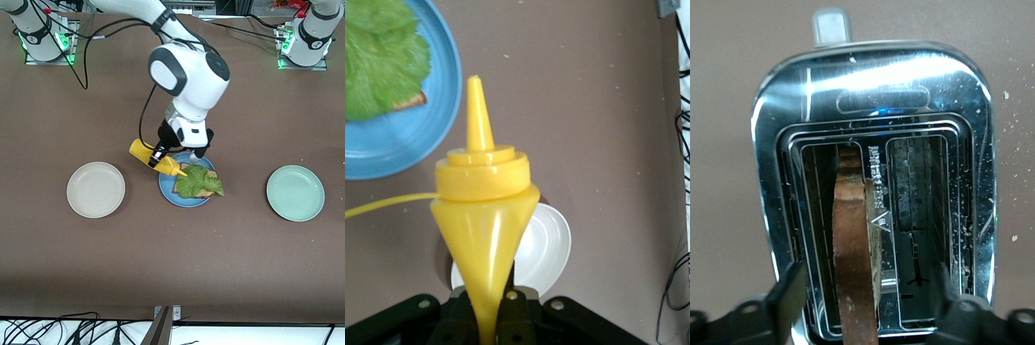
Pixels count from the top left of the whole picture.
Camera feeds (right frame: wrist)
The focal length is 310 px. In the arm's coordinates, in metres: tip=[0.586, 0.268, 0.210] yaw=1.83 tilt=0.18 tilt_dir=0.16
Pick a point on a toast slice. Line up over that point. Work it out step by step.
Toast slice: at (852, 228)
Spot straight below the gripper: (867, 275)
Error right in the image: about -0.007 m
Error up in the image: about 0.029 m
Image right, in the arm's axes = (cos(yaw), sin(yaw)) = (cos(1.83), sin(1.83)) = (-0.256, 0.967)
Image up, in the arm's axes = (-sin(yaw), cos(yaw)) = (-0.967, -0.256)
Move = error right * image right + error up * image up = -0.007 * (-0.256, 0.967) + 0.029 * (-0.967, -0.256) = (-0.026, -0.014) m
Goal = tip + move = (0.586, 0.268) + (-0.026, -0.014) = (0.560, 0.254) m
Distance to move = sqrt((-0.026)^2 + (-0.014)^2) = 0.030 m
Already lined up (within 0.02 m)? 0.030 >= 0.02, so no
